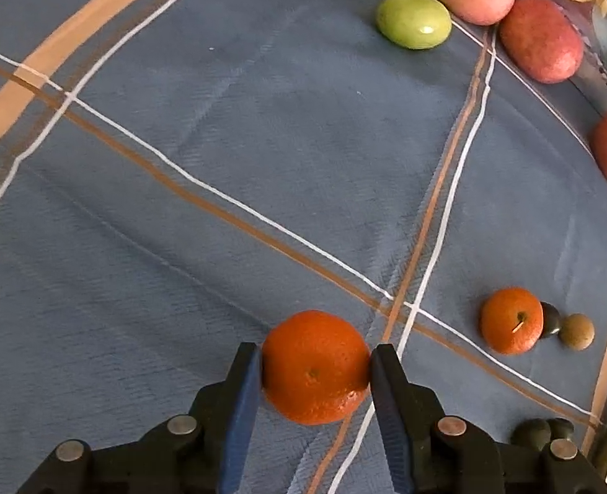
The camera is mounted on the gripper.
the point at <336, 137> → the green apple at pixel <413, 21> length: 9.6 centimetres
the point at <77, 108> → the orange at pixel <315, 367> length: 15.6 centimetres
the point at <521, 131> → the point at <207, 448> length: 27.2 centimetres
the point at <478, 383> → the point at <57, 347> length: 20.6 centimetres
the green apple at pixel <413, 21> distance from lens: 19.5 centimetres
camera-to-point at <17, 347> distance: 12.2 centimetres
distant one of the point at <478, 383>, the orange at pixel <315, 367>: The point at <478, 383>
